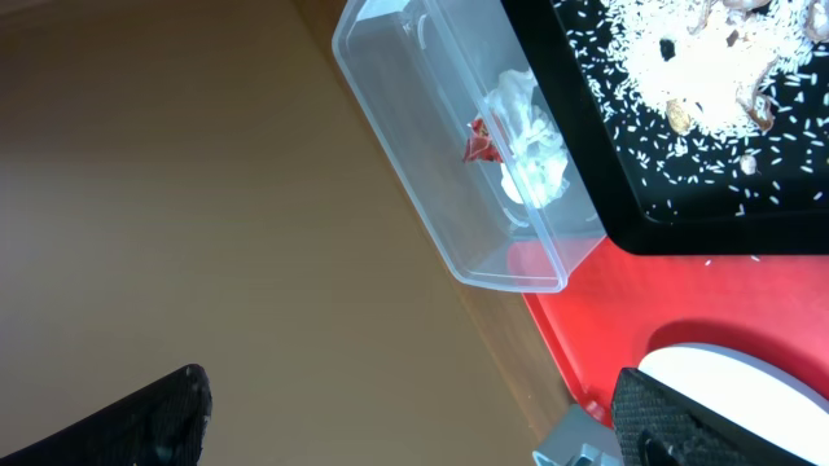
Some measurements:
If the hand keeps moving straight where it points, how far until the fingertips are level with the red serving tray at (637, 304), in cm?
29.7 centimeters
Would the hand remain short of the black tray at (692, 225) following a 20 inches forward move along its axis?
no
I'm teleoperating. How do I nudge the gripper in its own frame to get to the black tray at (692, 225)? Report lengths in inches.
9.0 inches right, 2.6 inches down and 9.5 inches forward
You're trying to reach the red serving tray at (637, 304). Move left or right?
right
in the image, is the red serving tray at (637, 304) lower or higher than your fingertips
higher
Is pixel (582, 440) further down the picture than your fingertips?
yes
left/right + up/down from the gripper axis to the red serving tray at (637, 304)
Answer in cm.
23.7 centimeters right and 18.1 centimeters down
